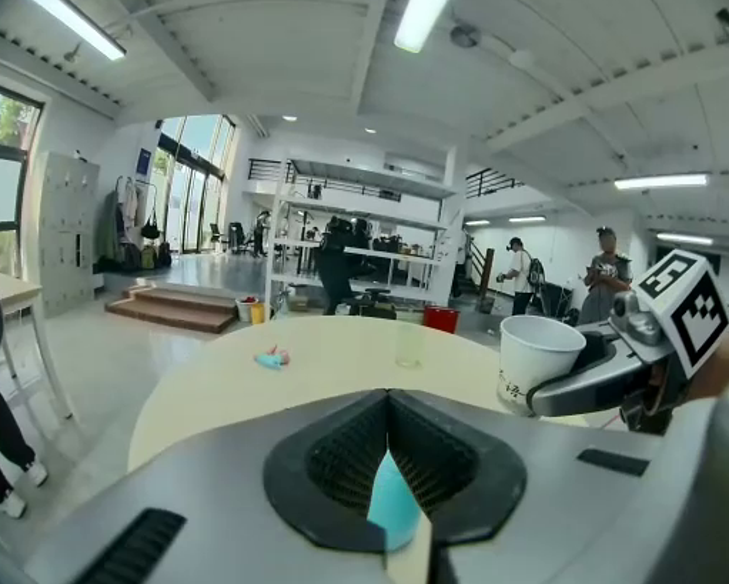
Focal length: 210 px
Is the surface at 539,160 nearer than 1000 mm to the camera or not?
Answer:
No
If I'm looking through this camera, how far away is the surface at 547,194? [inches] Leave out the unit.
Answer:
110.1
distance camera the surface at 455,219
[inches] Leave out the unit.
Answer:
88.4
